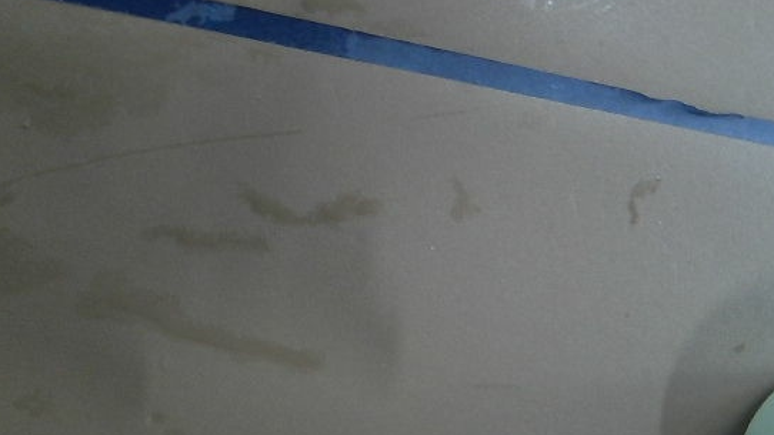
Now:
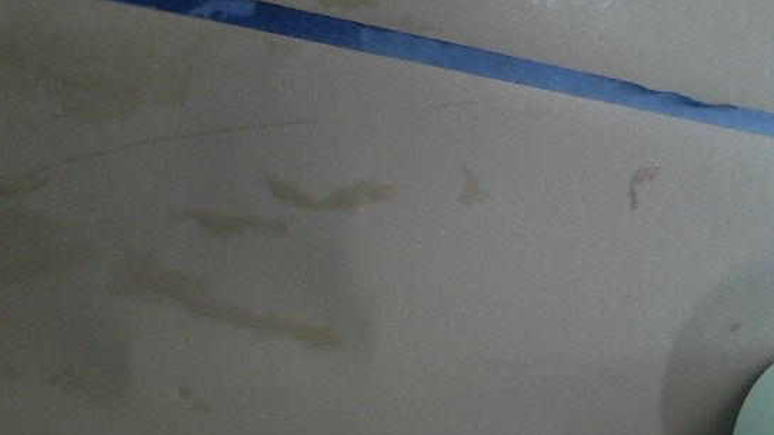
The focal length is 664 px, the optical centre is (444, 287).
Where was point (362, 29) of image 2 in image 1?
[348, 35]
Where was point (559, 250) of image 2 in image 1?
[554, 267]
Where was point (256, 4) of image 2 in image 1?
[236, 10]
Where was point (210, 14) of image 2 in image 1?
[188, 20]
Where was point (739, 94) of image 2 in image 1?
[746, 103]
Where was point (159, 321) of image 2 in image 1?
[131, 342]
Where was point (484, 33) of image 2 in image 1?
[477, 39]
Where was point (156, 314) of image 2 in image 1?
[128, 335]
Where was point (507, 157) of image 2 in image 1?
[501, 170]
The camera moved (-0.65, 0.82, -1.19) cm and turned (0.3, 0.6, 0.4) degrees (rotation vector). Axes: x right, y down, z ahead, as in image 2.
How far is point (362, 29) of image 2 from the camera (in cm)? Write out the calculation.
Match in image 1: (348, 35)
Lens distortion: small
With the camera's turn undone = (348, 35) rotated by (-0.3, -0.6, -0.4) degrees = (339, 39)
Parallax in x = 339 - 362 = -23 px
Pixels from centre = 339 - 444 = -105 px
Depth = (focal length * move right - pixels from centre * move ahead) / parallax = (664 * (-0.65) - (-105) * (-1.19)) / (-23) = (-431.6 - 124.95) / (-23) = -556.55 / (-23) = 24.2 cm
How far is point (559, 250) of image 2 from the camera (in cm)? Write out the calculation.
Match in image 1: (554, 267)
Lens distortion: small
With the camera's turn undone = (554, 267) rotated by (-0.3, -0.6, -0.4) degrees = (547, 270)
Parallax in y = 270 - 250 = 20 px
Pixels from centre = 270 - 287 = -17 px
Depth = (focal length * move down - pixels from centre * move ahead) / parallax = (664 * 0.82 - (-17) * (-1.19)) / 20 = (544.48 - 20.23) / 20 = 524.25 / 20 = 26.2 cm
